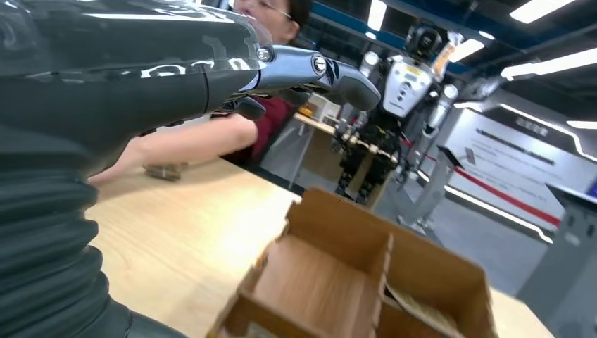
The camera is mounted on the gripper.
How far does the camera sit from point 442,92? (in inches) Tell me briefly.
Point 442,92 has a depth from the camera of 75.3in.
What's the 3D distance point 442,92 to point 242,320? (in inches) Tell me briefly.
The distance of point 442,92 from point 242,320 is about 80.3in.
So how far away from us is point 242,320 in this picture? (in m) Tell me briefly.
Seen from the camera, point 242,320 lies at a depth of 0.199m.
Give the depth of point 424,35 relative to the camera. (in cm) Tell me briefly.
From the viewpoint of this photo, point 424,35 is 193.5cm away.
